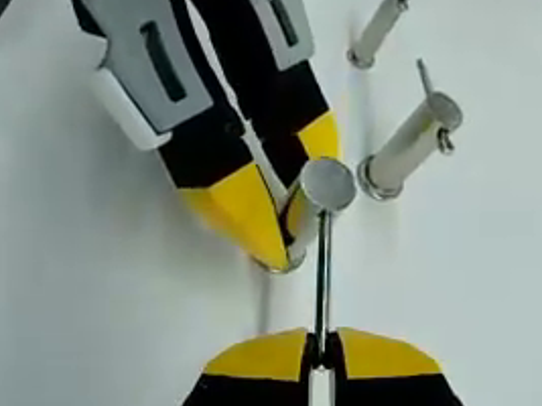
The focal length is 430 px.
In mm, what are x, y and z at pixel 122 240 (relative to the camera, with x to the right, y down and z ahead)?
(-63, 17, 175)

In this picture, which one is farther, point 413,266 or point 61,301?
point 413,266

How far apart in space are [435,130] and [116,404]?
0.170 metres

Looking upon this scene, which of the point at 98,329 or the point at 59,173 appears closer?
the point at 98,329

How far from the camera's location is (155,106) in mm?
122

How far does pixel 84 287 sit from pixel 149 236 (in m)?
0.036

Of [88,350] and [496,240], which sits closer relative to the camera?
[88,350]

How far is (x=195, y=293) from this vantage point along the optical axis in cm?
17.4

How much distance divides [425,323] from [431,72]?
17.7 cm

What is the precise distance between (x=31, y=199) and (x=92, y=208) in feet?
0.096

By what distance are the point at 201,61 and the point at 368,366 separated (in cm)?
10.2

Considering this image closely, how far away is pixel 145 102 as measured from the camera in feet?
0.395

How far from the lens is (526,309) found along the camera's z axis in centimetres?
21.1

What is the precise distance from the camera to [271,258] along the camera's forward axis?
0.157 meters

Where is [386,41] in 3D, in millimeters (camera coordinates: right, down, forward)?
(81, -112, 279)

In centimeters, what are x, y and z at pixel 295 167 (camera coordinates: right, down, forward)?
(0.9, -1.4, 16.5)

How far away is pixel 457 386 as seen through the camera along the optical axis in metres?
0.182

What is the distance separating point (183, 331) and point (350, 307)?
2.90 inches

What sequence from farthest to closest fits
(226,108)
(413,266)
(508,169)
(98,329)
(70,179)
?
(508,169)
(413,266)
(70,179)
(98,329)
(226,108)

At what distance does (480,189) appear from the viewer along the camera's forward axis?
24.0cm

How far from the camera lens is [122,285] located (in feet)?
0.548

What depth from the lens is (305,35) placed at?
0.506 ft

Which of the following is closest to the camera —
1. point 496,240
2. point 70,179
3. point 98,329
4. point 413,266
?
point 98,329
